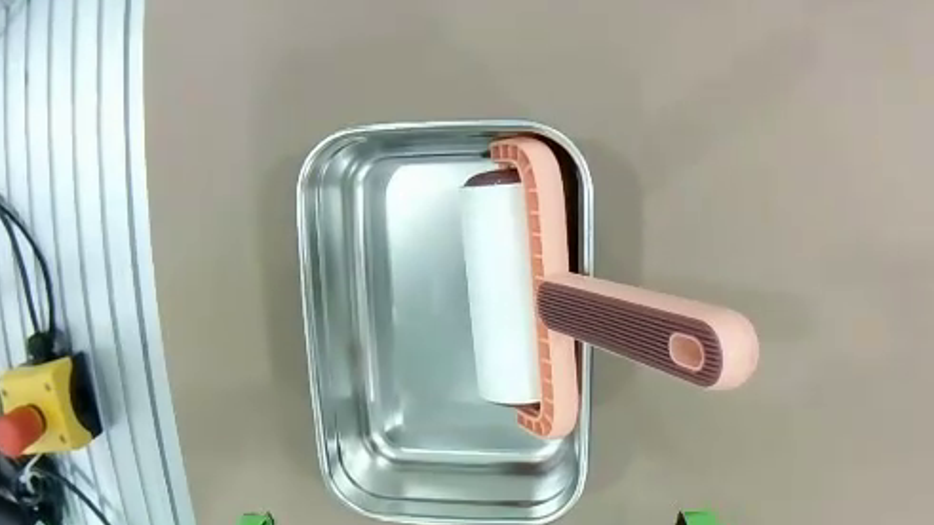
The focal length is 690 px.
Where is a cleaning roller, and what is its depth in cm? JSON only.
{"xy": [495, 288], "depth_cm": 30.2}
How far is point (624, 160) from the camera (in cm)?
32.3
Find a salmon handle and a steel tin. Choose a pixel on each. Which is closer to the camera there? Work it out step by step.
Salmon handle: at (643, 328), depth ≈ 22.0 cm
Steel tin: at (375, 339), depth ≈ 35.7 cm
Comparison: 22.0 < 35.7
Closer to the camera: salmon handle
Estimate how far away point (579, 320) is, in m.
0.258
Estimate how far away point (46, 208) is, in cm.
52.0
